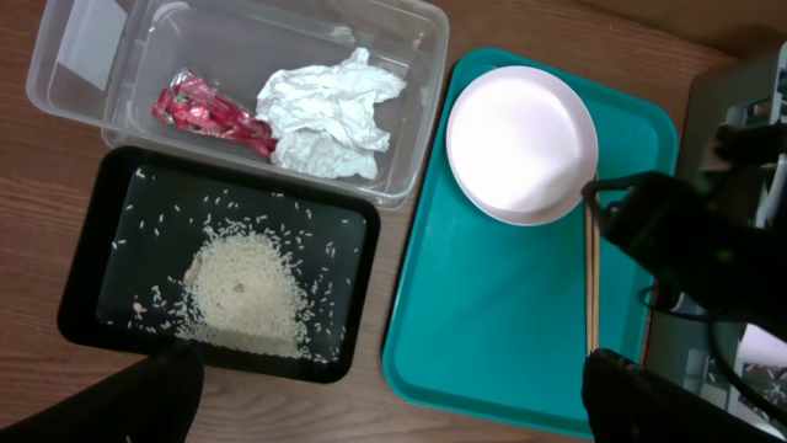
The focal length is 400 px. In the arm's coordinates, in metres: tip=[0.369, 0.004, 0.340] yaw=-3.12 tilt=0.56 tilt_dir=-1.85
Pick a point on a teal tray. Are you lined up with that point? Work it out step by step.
Teal tray: pixel (485, 352)
Spot straight below the gripper: (334, 278)
Error right in the picture ≈ 0.173 m
Error up in the picture ≈ -0.085 m
Picture right, in the arm's axes = (cos(yaw), sin(yaw)) = (cos(-3.12), sin(-3.12)) = (-1.000, -0.022)
Picture up, in the arm's axes = (-sin(yaw), cos(yaw)) = (0.022, -1.000)
Move = error right × picture right + error up × picture up = 0.173 × (-1.000, -0.022) + (-0.085) × (0.022, -1.000) = (-0.175, 0.081) m
New position = tip + move = (0.369, 0.004) + (-0.175, 0.081) = (0.194, 0.085) m
Length of the move = √((-0.175)² + 0.081²) = 0.193 m
Lined up (within 0.02 m)? 0.193 ≥ 0.02, so no
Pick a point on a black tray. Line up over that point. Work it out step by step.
Black tray: pixel (151, 180)
Spot straight below the gripper: (334, 278)
Error right in the picture ≈ -0.189 m
Error up in the picture ≈ 0.100 m
Picture right, in the arm's axes = (cos(yaw), sin(yaw)) = (cos(-3.12), sin(-3.12)) = (-1.000, -0.022)
Picture up, in the arm's axes = (-sin(yaw), cos(yaw)) = (0.022, -1.000)
Move = error right × picture right + error up × picture up = -0.189 × (-1.000, -0.022) + 0.100 × (0.022, -1.000) = (0.191, -0.096) m
New position = tip + move = (0.369, 0.004) + (0.191, -0.096) = (0.560, -0.092) m
Length of the move = √(0.191² + (-0.096)²) = 0.214 m
Lined up to begin with (within 0.02 m)? 0.214 ≥ 0.02, so no
